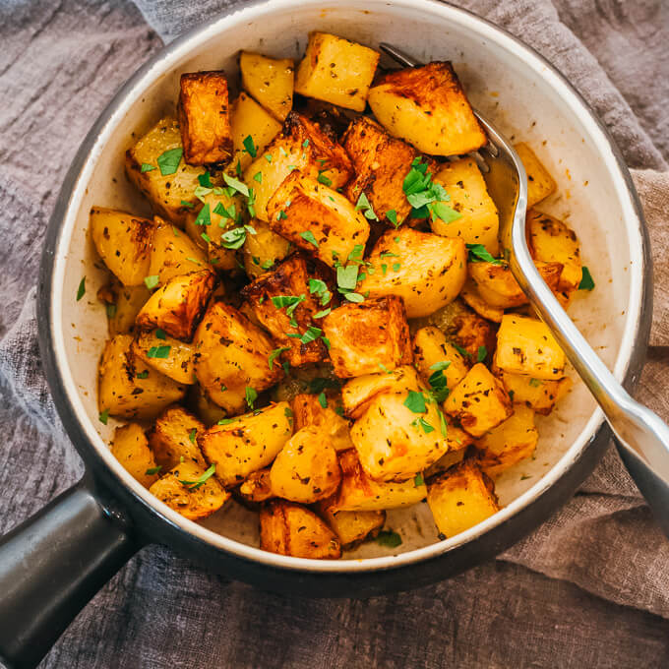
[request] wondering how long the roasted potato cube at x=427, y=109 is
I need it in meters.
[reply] ~0.036 m
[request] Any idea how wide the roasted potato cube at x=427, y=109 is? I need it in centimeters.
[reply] ~2.6 cm
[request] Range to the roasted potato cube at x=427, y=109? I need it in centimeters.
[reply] ~31.0 cm
